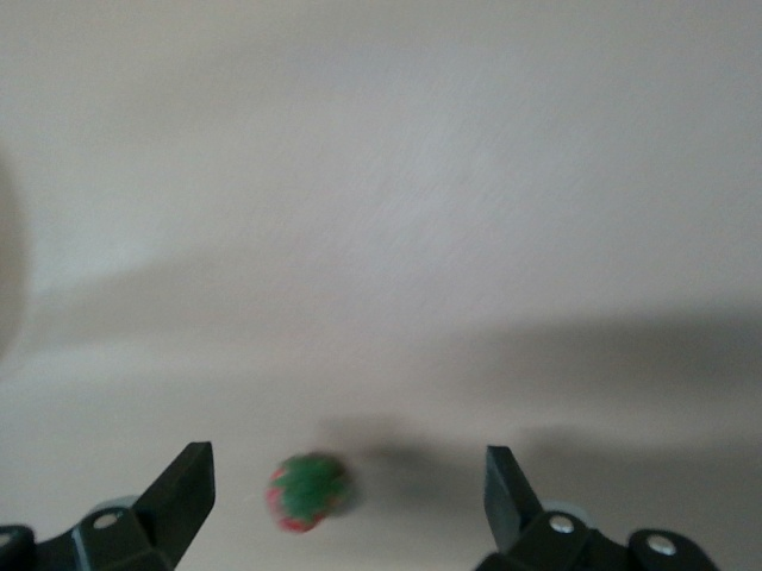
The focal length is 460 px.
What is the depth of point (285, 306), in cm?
22.0
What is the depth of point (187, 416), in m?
0.24
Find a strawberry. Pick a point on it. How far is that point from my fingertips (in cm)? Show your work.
Where the fingertips would meet: at (353, 455), depth ~ 16.4 cm
Strawberry: at (310, 491), depth ~ 20.2 cm
Forward = object depth - fingertip depth = 20.2 - 16.4 = 3.8 cm
Right of the fingertips ~ -2.2 cm
Down from the fingertips ~ 3.0 cm
Total distance = sqrt(forward**2 + right**2 + down**2) = sqrt(3.8**2 + (-2.2)**2 + 3.0**2) = 5.3 cm
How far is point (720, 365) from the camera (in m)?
0.16
